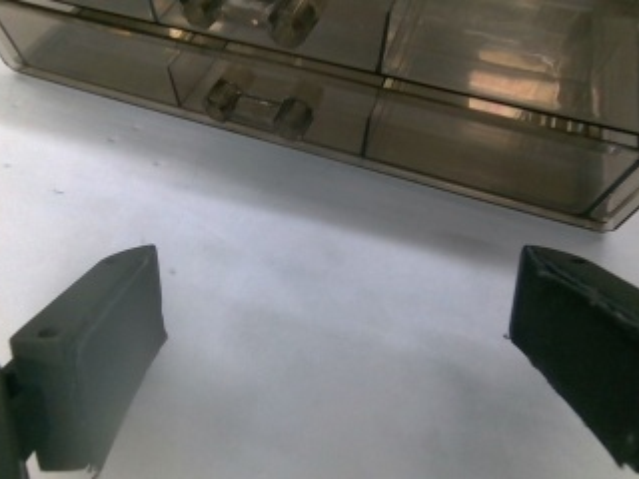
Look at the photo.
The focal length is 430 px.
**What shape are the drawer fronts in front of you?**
They are long, low rectangles.

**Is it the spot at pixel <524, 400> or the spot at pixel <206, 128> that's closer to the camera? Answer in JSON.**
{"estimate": "spot at pixel <524, 400>"}

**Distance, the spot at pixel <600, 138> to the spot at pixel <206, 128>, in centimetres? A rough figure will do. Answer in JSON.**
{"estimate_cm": 12}

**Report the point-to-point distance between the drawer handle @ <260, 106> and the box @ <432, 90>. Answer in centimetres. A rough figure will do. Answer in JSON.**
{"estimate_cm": 5}

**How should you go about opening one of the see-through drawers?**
Grip its handle gently and pull it straight out slowly, so the clear plastic doesn't crack and the unit doesn't slide.

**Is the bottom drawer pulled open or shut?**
Shut

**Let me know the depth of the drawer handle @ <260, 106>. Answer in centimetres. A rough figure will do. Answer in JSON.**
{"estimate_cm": 14}

